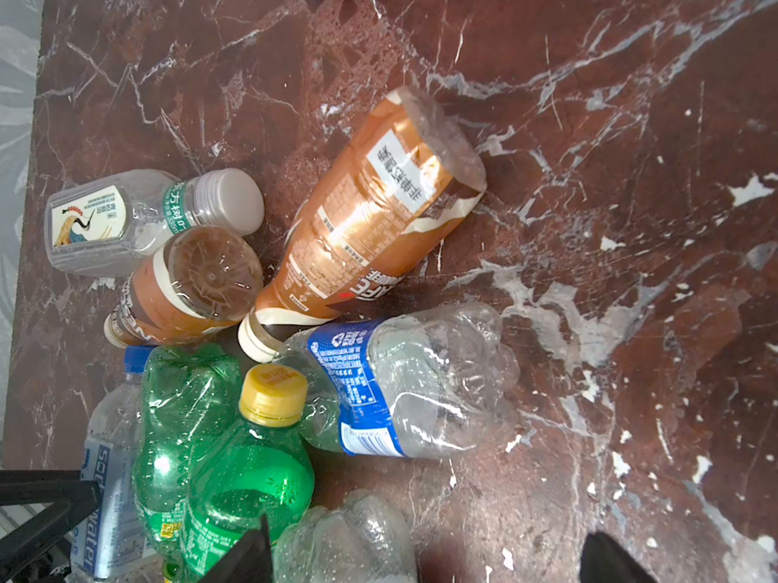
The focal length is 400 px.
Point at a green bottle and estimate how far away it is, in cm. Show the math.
Pixel: (254, 479)
Edges: (192, 471), (314, 485)
Size in pixels = sqrt((314 - 192)^2 + (485 - 471)^2) = 123 px
True size ≈ 6.0 cm
Distance = focal length * true size / size in pixels = 400 * 6.0 / 123 = 19.5 cm
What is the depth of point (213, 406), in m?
0.231
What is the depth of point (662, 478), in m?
0.160
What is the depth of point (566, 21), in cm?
18.4
